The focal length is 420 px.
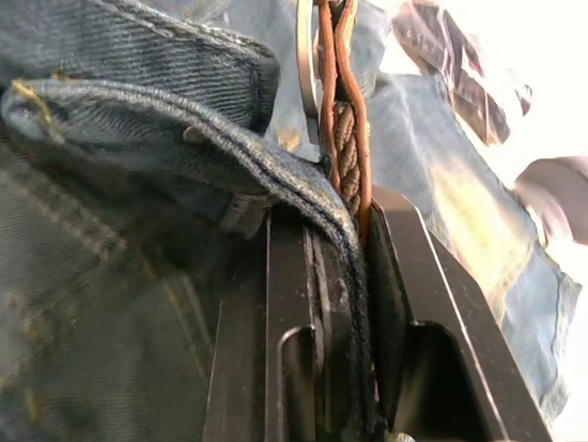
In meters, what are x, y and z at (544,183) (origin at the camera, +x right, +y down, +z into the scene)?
(0.250, -0.037, 0.410)

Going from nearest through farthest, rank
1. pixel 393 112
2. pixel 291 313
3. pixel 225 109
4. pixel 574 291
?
pixel 291 313, pixel 225 109, pixel 393 112, pixel 574 291

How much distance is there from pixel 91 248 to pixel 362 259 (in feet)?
0.241

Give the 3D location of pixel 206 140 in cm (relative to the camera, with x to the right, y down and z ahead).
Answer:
(-1.4, -1.3, 6.9)

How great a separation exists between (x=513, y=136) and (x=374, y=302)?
1.559ft

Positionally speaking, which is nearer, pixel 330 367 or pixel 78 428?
pixel 330 367

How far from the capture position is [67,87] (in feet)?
0.208

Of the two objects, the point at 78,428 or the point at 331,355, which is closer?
the point at 331,355

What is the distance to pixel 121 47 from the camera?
7.7 centimetres

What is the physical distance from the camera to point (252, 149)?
6.7 cm

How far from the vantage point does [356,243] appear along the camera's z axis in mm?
69

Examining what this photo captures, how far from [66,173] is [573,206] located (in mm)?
439

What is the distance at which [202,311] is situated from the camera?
110mm

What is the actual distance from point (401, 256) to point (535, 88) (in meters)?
0.545

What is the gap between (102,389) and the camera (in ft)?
0.304

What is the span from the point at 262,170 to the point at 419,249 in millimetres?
28

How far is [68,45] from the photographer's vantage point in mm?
75

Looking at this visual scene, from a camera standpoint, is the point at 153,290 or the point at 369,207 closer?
the point at 369,207

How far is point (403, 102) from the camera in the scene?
0.993ft

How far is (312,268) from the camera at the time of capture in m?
0.064

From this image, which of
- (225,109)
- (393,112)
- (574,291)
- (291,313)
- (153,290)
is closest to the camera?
(291,313)

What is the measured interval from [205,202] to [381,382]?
0.220ft

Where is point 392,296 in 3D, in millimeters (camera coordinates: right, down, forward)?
(15, 11, 61)
